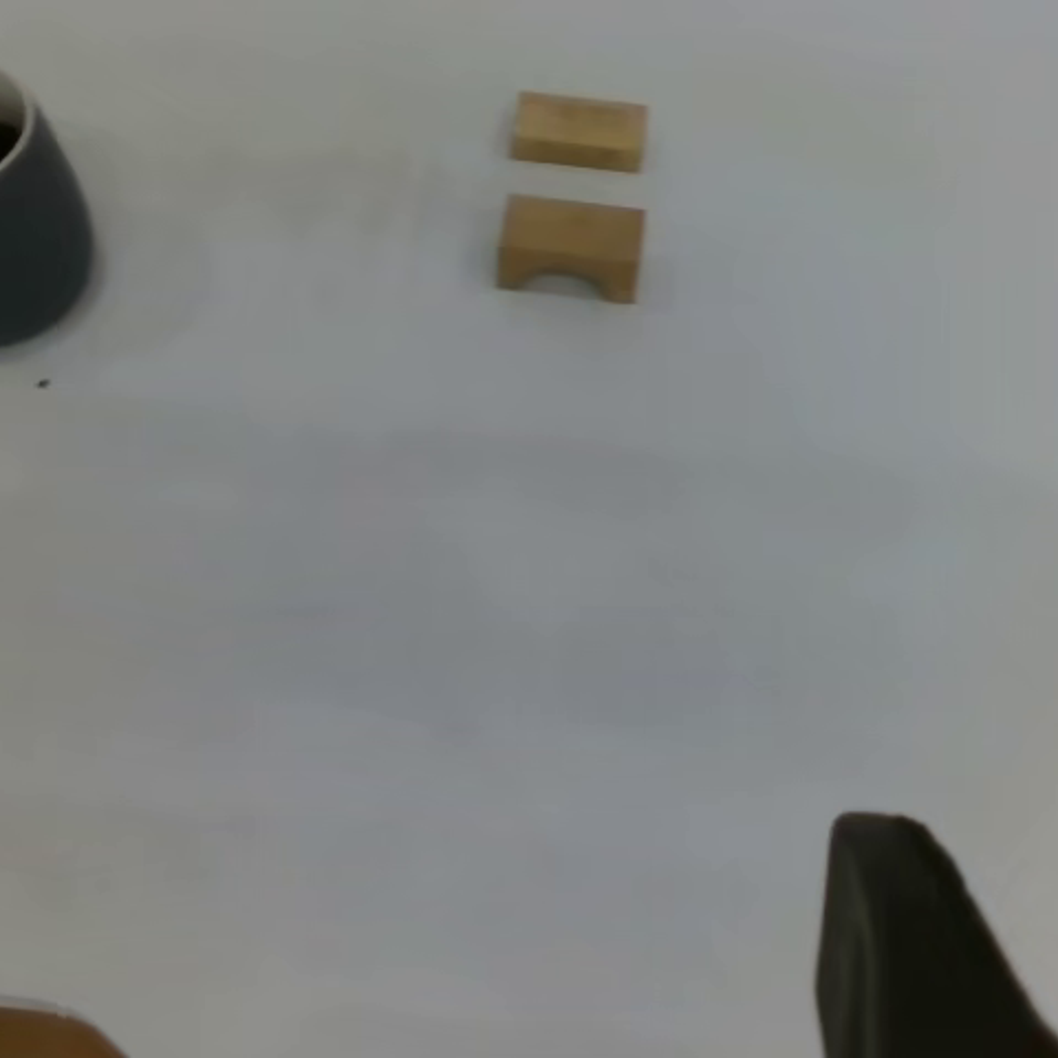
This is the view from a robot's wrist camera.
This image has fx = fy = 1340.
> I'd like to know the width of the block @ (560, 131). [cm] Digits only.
3.3
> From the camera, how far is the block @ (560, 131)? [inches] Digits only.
24.4
